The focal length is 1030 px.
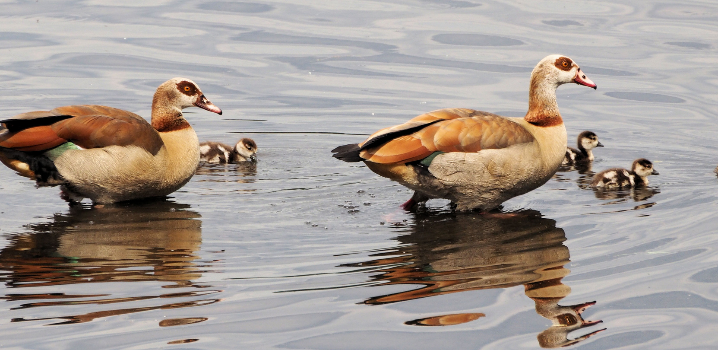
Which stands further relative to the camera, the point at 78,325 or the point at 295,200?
the point at 295,200

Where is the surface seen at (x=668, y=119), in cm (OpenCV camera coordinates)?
(402, -72, 1332)

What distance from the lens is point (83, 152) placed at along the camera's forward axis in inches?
375

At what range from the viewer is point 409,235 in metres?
8.86

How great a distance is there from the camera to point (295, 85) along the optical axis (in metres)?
14.8

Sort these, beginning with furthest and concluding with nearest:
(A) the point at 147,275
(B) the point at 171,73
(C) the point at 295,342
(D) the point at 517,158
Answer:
(B) the point at 171,73 → (D) the point at 517,158 → (A) the point at 147,275 → (C) the point at 295,342

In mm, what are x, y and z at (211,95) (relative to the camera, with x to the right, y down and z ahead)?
(-2049, -1100, 14470)

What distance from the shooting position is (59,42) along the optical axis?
16.6 metres

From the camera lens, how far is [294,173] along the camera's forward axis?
11.3 m

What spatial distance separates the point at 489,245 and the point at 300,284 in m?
1.86

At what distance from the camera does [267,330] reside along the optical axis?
665 cm

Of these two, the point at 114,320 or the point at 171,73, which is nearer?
the point at 114,320

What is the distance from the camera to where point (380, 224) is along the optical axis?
30.3ft

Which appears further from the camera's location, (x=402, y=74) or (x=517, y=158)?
(x=402, y=74)

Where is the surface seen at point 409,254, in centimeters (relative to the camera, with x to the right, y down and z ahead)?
(40, 63, 822)

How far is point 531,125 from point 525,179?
0.64 meters

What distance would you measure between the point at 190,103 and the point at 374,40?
672cm

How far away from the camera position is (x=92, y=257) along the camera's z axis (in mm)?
8153

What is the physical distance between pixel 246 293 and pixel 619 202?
13.8ft

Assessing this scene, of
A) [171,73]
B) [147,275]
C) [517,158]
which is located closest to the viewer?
[147,275]

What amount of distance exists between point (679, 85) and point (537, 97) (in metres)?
5.58

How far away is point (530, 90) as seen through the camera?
9.92m

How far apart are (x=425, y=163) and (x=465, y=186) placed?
1.57 ft
